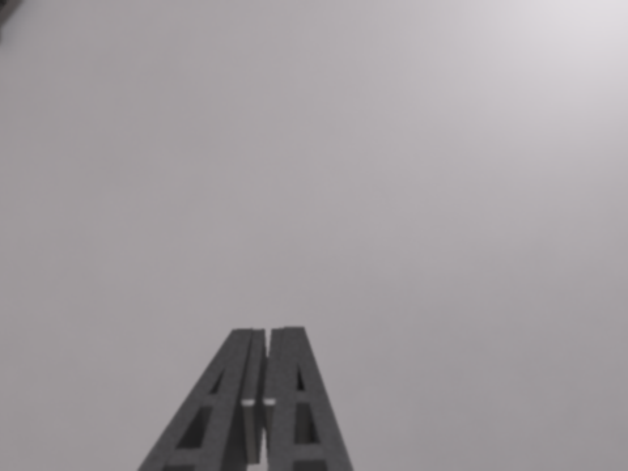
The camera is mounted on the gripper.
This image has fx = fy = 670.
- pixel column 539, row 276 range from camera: 8 inches
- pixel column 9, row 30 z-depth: 9 inches
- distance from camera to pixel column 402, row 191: 8 inches
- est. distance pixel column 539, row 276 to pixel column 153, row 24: 6 inches
